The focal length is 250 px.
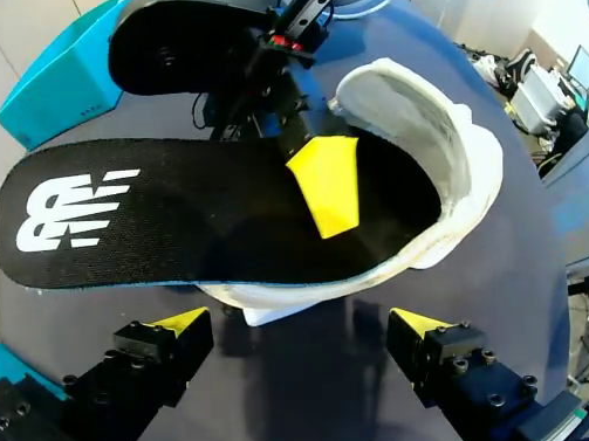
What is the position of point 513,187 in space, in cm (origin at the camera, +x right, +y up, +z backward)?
(28.0, 4.2, -22.3)

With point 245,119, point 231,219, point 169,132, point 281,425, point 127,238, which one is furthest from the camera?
point 169,132

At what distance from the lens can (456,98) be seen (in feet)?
0.905

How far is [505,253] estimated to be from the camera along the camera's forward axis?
0.195 metres

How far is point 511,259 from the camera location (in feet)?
0.631

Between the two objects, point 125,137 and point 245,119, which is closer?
point 245,119

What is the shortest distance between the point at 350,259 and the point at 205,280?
0.191 ft

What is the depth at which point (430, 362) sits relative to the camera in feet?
0.198

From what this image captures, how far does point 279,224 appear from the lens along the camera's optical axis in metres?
0.095

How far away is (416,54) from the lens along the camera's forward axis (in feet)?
1.035

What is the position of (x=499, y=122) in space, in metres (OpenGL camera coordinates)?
(0.318, 0.153, -0.264)

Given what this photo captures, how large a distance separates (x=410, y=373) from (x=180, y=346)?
85 mm

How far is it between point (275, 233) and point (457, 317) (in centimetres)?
19.6

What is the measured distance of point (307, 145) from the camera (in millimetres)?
93

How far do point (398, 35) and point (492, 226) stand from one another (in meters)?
0.381

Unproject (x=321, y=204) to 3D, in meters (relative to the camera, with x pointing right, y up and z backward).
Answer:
(0.011, 0.007, -0.099)

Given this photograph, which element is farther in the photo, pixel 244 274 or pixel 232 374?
pixel 232 374

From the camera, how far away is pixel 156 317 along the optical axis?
0.185 meters

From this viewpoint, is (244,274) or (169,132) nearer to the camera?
(244,274)

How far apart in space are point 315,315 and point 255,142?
0.141 metres

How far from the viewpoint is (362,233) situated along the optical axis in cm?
10.6

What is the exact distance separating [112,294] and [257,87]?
230 millimetres

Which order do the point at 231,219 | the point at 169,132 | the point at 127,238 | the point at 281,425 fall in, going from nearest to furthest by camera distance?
the point at 127,238 → the point at 231,219 → the point at 281,425 → the point at 169,132
